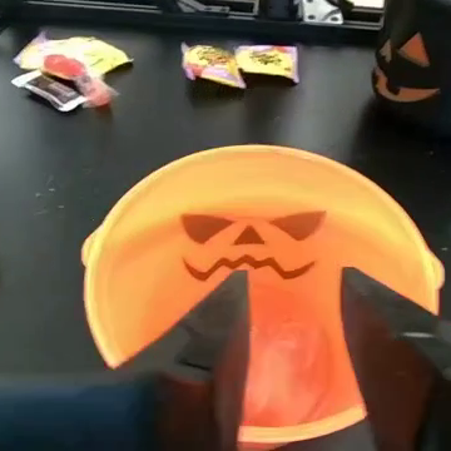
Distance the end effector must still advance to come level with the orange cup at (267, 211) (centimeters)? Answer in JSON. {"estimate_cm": 13.8}
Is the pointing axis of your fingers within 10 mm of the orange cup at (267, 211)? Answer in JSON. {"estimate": false}
